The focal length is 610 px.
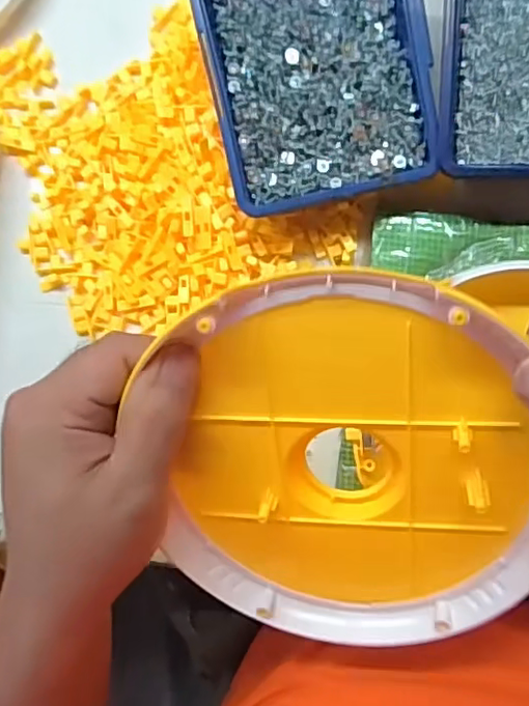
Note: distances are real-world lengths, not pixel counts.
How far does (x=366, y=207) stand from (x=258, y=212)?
0.248 ft

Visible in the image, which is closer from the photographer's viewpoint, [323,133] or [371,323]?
[371,323]

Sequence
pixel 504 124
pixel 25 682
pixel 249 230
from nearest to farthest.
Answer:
pixel 25 682
pixel 504 124
pixel 249 230

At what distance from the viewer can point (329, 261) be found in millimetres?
407

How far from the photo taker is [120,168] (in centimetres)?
42.6

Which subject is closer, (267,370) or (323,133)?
(267,370)

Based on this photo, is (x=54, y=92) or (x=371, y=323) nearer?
(x=371, y=323)

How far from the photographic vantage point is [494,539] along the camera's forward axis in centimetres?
25.2

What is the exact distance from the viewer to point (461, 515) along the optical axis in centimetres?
25.0

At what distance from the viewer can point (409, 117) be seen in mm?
368

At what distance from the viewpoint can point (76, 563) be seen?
0.241 metres

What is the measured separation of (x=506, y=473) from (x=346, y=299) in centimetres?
9.8

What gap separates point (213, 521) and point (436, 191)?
0.258 meters

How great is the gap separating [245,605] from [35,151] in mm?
331

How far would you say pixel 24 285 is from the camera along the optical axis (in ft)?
1.542

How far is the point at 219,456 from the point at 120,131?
25.7cm

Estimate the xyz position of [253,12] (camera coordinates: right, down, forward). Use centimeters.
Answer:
(-0.4, -19.1, 38.7)

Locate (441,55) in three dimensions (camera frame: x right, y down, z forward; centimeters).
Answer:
(9.9, -16.1, 35.7)

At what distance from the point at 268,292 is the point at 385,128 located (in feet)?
0.654

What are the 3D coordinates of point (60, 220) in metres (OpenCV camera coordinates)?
(-0.133, -0.084, 0.439)

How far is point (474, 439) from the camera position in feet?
0.758

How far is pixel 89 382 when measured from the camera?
0.240 meters

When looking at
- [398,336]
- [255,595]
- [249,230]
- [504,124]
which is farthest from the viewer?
[249,230]
